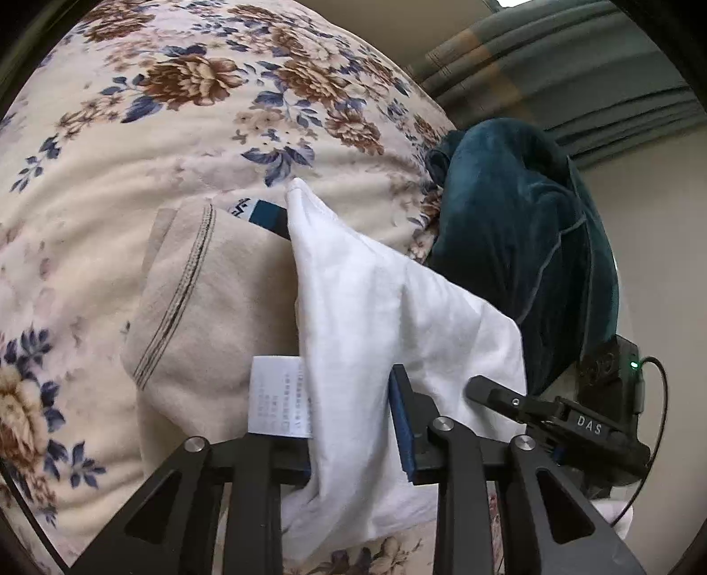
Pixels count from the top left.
### What's the difference between how far point (401, 78) is and how far point (291, 298) is from the camera? (in cm)
~53.0 centimetres.

### How far is point (273, 266) away from point (401, 78)? (in cm)
~84.7 centimetres.

### Is it the case that point (359, 128) lies farther from the camera than point (563, 300)?
Nope.

### Please tell me the depth of point (449, 442) as seen from the camera. (in cm)
~6.9 centimetres.

